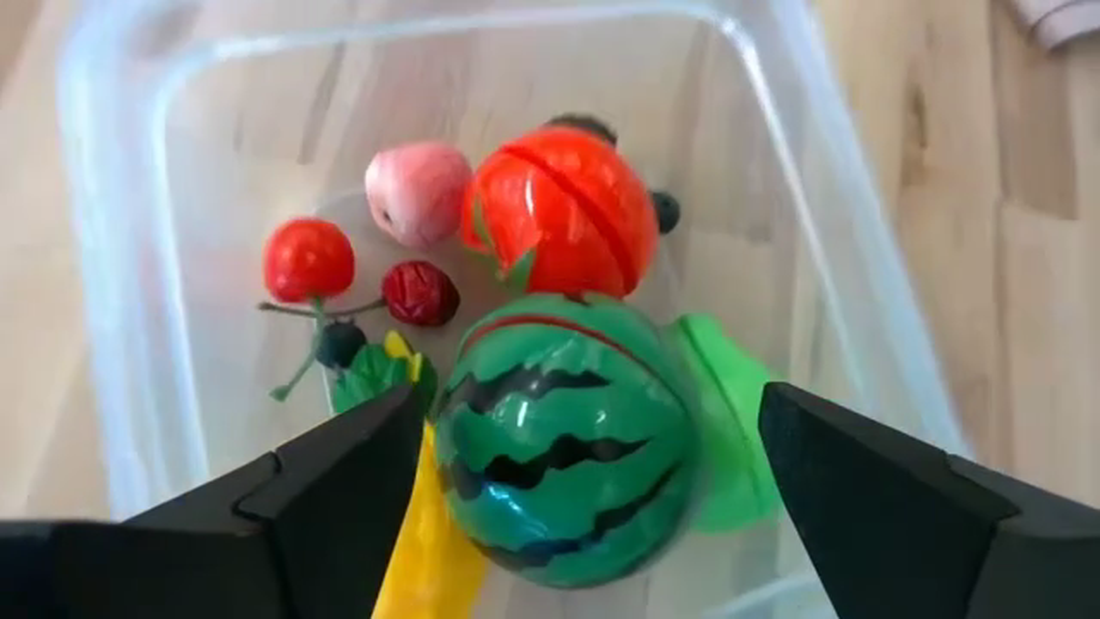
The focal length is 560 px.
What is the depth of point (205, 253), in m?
0.17
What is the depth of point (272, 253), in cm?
15.4
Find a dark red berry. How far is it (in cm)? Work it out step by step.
Location: (421, 294)
Edge pixels: (382, 286), (459, 301)
Size in pixels = √((459 - 382)² + (301 - 286)²) = 78 px
Real size ≈ 2.4 cm
Distance = focal length · real size / size in pixels = 560 · 2.4 / 78 = 17.2 cm
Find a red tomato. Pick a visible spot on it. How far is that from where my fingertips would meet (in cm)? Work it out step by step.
Where the fingertips would meet: at (605, 412), depth ≈ 11.0 cm
Red tomato: at (559, 210), depth ≈ 14.5 cm
Forward = object depth - fingertip depth = 14.5 - 11.0 = 3.5 cm
Right of the fingertips ≈ -0.9 cm
Down from the fingertips ≈ -4.6 cm
Total distance = √(forward² + right² + down²) = √(3.5² + (-0.9)² + (-4.6)²) = 5.8 cm
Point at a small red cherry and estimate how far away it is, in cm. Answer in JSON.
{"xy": [308, 260], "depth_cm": 15.3}
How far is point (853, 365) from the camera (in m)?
0.20
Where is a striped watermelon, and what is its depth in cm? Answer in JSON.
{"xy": [564, 437], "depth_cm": 10.4}
